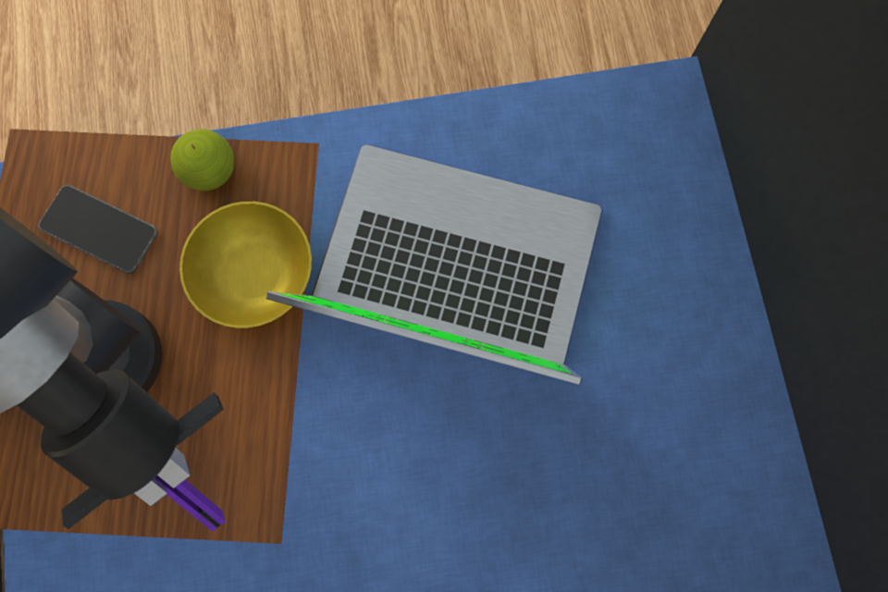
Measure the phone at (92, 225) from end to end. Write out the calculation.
Physical span: about 14.4 cm
Edge pixels: (50, 204), (147, 253)
Span in the image = sqrt((147 - 50)^2 + (253 - 204)^2) = 109 px
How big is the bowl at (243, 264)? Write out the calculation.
Physical span: about 15.9 cm
Edge pixels: (179, 264), (311, 264)
Span in the image = 311 - 179 = 132 px
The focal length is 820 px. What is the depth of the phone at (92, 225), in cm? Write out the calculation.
Depth = focal length * physical span / span in the image = 820 * 14.4 / 109 = 108.3 cm
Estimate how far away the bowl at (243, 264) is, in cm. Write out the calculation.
Depth = focal length * physical span / span in the image = 820 * 15.9 / 132 = 98.8 cm
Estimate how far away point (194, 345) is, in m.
1.013
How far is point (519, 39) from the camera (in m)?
1.789
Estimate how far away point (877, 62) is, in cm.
71.6
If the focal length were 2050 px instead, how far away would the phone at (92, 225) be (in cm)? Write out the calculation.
Depth = focal length * physical span / span in the image = 2050 * 14.4 / 109 = 270.8 cm
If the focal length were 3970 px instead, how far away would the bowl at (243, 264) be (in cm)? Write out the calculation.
Depth = focal length * physical span / span in the image = 3970 * 15.9 / 132 = 478.2 cm
